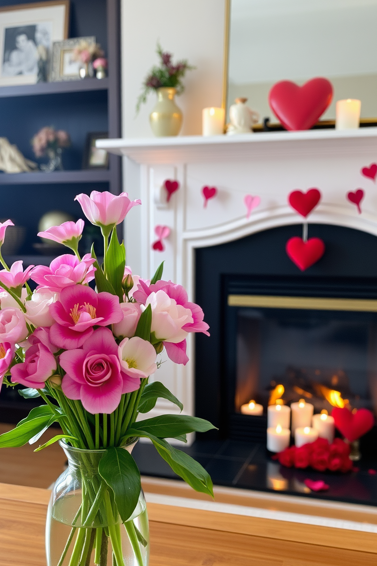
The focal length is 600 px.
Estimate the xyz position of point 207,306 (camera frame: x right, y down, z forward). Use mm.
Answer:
(86, 106, 2734)

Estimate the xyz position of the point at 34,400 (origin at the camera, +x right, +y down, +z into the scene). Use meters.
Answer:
(-0.79, 0.60, 3.04)

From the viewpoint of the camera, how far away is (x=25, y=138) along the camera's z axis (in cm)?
338

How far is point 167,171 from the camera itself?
269cm

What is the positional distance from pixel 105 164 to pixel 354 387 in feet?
5.38

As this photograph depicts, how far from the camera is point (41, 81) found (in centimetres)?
306

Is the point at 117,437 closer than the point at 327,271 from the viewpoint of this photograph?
Yes

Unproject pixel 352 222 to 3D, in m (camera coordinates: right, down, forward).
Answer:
(0.67, -0.25, 2.48)

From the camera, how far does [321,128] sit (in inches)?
100

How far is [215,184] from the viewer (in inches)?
104

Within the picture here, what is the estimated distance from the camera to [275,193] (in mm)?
2565

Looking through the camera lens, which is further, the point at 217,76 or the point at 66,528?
the point at 217,76

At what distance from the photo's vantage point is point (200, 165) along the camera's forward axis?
8.68 ft

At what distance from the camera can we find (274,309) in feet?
8.88

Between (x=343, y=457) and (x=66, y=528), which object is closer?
(x=66, y=528)

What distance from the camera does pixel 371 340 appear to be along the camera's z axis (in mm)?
2647

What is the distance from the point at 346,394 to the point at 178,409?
76 centimetres

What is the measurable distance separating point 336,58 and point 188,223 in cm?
92

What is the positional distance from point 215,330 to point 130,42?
1.37 m

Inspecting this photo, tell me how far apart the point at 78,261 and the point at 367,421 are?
2.12 meters

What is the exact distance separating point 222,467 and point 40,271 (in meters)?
2.01
